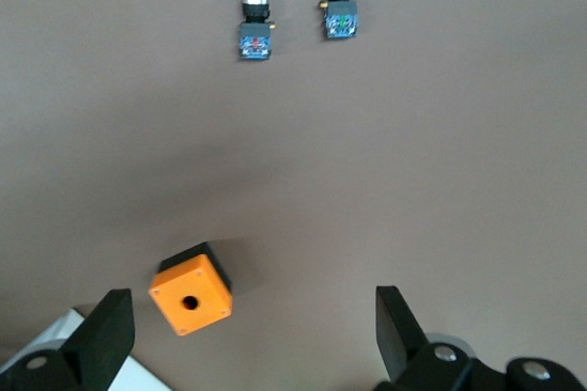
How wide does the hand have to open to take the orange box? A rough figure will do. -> Around 4 in.
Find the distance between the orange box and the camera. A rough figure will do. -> Around 20 in.
